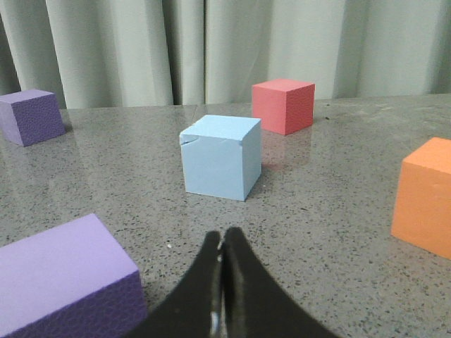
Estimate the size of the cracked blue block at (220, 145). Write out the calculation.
Actual size ≈ 8.2 cm
Opposite edges: (217, 196), (222, 115)
Size in the image = √((222 - 217)² + (196 - 115)²) = 81 px
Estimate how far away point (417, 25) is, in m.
0.580
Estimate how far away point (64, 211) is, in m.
0.313
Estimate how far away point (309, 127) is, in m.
0.488
